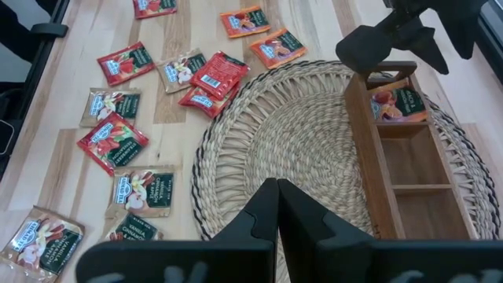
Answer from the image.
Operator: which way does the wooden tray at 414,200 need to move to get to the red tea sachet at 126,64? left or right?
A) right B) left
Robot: B)
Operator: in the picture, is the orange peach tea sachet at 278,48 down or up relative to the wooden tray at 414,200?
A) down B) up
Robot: B)
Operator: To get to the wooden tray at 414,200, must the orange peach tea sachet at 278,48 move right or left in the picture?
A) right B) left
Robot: A)
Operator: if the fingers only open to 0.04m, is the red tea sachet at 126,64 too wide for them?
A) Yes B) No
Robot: A)
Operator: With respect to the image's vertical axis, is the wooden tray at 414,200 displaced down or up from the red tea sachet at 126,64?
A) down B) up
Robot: A)
